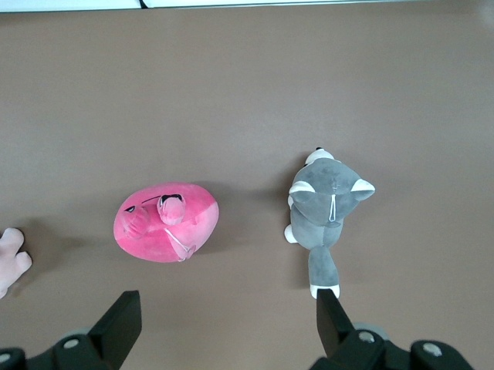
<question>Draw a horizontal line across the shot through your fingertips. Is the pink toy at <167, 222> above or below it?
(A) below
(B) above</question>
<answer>(B)</answer>
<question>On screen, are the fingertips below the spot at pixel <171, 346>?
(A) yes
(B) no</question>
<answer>(B)</answer>
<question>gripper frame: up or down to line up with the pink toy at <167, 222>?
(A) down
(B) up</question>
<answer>(A)</answer>
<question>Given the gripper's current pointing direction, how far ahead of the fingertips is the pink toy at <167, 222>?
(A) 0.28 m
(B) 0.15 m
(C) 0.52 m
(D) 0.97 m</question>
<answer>(A)</answer>
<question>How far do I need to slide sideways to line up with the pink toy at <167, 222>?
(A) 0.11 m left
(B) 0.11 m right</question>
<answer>(A)</answer>
